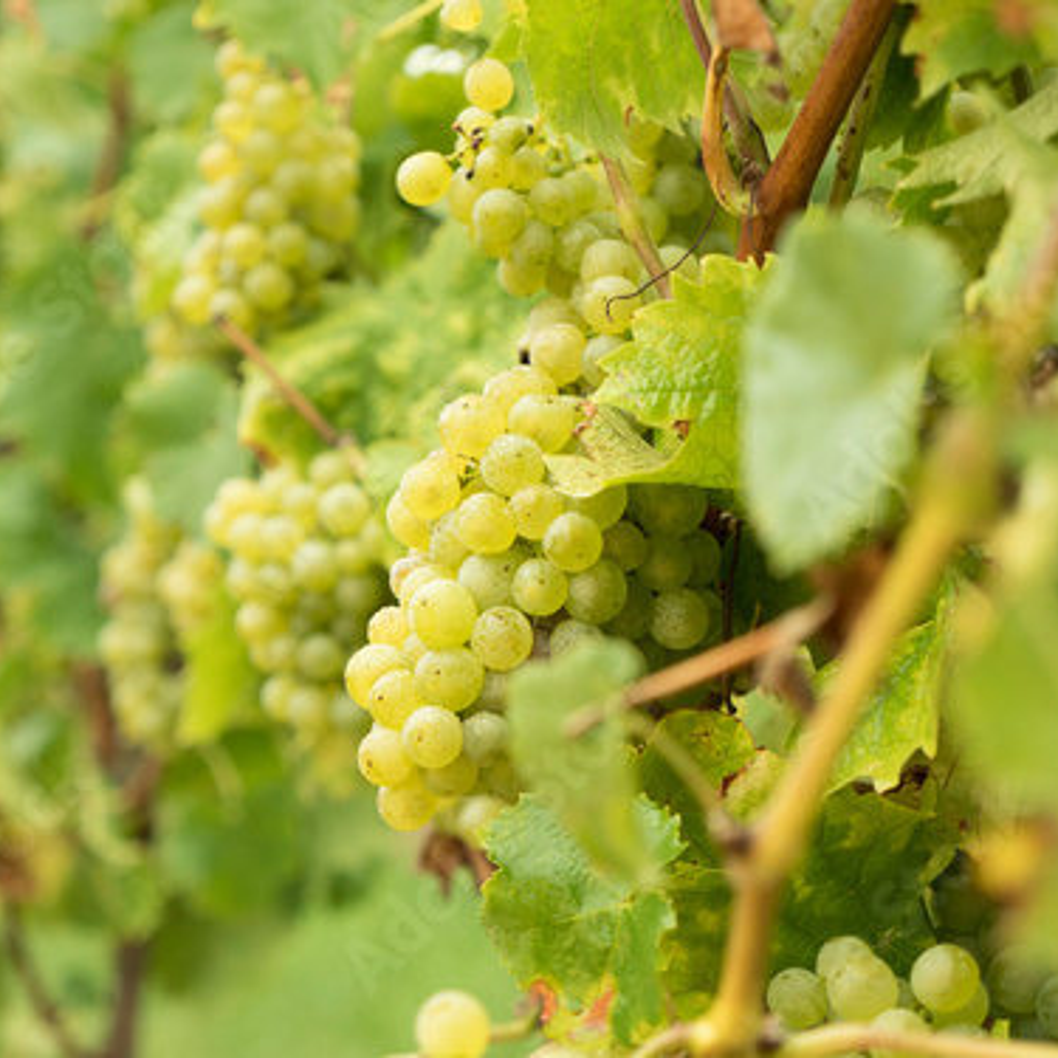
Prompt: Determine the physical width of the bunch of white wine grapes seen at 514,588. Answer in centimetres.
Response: 7.3

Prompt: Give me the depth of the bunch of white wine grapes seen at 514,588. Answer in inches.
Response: 19.7

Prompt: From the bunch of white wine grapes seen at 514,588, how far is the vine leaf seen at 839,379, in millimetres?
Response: 156

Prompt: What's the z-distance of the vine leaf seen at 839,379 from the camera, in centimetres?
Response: 35.8

